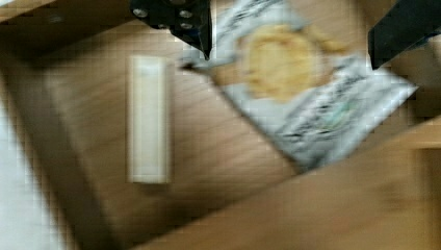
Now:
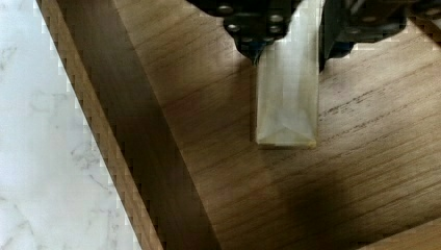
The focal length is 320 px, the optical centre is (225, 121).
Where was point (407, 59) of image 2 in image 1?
[230, 129]
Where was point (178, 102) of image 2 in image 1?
[90, 150]
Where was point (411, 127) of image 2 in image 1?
[232, 169]
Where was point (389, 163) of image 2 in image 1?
[220, 190]
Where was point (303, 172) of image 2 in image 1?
[169, 196]
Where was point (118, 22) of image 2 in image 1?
[51, 98]
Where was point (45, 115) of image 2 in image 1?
out of view
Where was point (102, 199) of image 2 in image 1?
[35, 215]
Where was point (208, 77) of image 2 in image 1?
[111, 135]
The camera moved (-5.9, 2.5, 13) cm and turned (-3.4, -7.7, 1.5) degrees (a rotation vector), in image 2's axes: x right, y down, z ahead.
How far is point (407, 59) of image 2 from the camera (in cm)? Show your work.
Match in image 1: (230, 129)
Lens distortion: small
Corrected for the turn = (230, 129) rotated by (3.4, 7.7, -1.5) degrees = (273, 109)
Parallax in x = 273 - 407 = -134 px
Pixels from centre = 273 - 225 = 48 px
Depth = (focal length * move right - pixels from centre * move ahead) / parallax = (320 * (-5.9) - 48 * 13) / (-134) = (-1888 - 624) / (-134) = -2512 / (-134) = 18.7 cm
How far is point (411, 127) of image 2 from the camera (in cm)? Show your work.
Match in image 1: (232, 169)
Lens distortion: small
Corrected for the turn = (232, 169) rotated by (3.4, 7.7, -1.5) degrees = (276, 149)
Parallax in x = 276 - 411 = -135 px
Pixels from centre = 276 - 225 = 51 px
Depth = (focal length * move right - pixels from centre * move ahead) / parallax = (320 * (-5.9) - 51 * 13) / (-135) = (-1888 - 663) / (-135) = -2551 / (-135) = 18.9 cm
